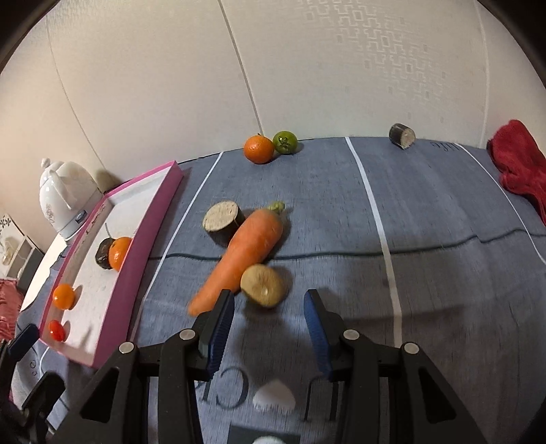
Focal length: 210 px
Distance of the tabletop at (x=427, y=205) from the lens?
Answer:
0.153 meters.
Distance of the carrot at (x=244, y=254) from the lens?
Answer:
0.141 meters.
Distance of the green fruit at (x=285, y=142) from the lens?
Answer:
0.245 meters.
Distance of the brownish kiwi-looking fruit at (x=263, y=285) from the lens?
Answer:
0.123 meters.
Distance of point (x=429, y=175) from the lens?
Answer:
0.176 meters.
Distance of point (x=302, y=306) from the lens?
Answer:
0.129 meters.
